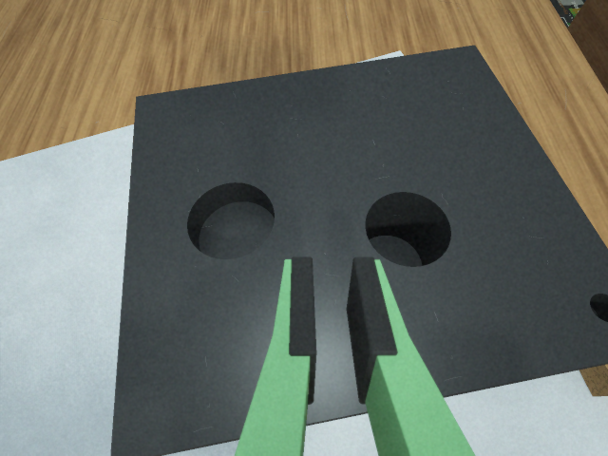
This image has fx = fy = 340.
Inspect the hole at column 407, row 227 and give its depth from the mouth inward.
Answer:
1.6 inches
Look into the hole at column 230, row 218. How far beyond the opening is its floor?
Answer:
0.6 inches
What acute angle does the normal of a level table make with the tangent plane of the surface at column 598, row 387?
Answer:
0°
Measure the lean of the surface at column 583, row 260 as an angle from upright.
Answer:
90°
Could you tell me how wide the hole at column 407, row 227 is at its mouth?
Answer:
1.3 inches
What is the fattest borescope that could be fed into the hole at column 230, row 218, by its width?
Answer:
1.4 inches
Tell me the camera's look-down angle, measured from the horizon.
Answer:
62°
